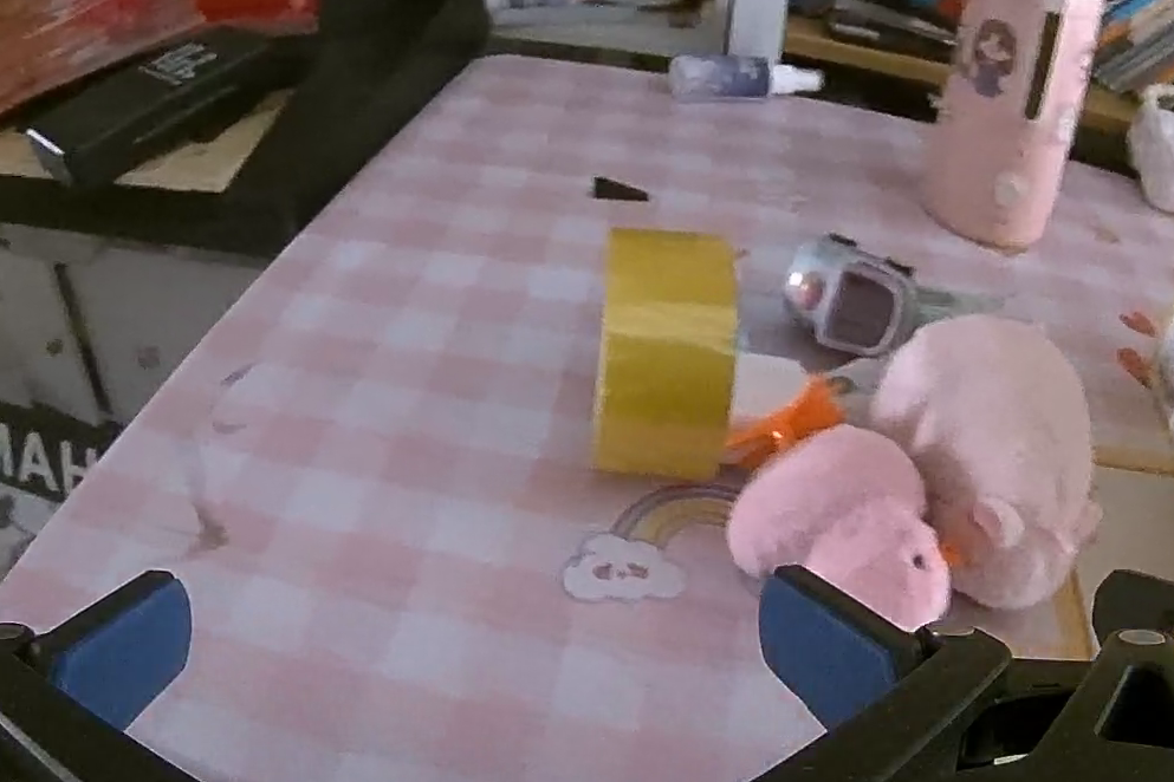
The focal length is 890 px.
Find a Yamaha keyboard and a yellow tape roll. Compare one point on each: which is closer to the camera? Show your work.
Yamaha keyboard: pixel (1, 138), depth ≈ 53.7 cm
Yellow tape roll: pixel (663, 353), depth ≈ 26.9 cm
Comparison: 26.9 < 53.7
Closer: yellow tape roll
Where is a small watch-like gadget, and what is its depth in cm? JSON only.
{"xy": [849, 305], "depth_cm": 34.7}
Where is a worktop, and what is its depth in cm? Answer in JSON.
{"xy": [427, 305], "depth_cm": 40.3}
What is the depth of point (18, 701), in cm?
7.5
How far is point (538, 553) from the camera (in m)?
0.290
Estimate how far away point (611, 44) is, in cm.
71.2
